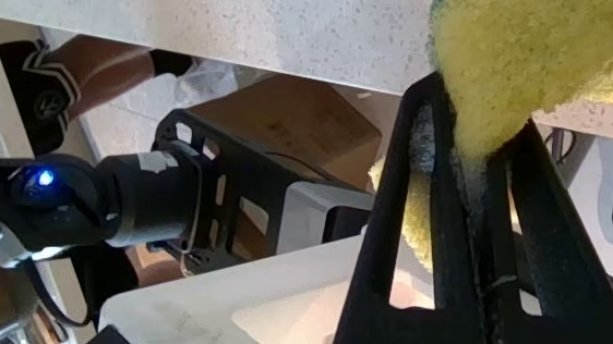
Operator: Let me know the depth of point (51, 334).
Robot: 62.7 in
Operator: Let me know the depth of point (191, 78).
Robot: 95.9 in
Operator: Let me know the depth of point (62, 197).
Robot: 24.5 in
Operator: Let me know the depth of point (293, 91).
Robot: 75.2 in
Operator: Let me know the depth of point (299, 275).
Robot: 17.0 in
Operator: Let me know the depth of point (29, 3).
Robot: 35.5 in
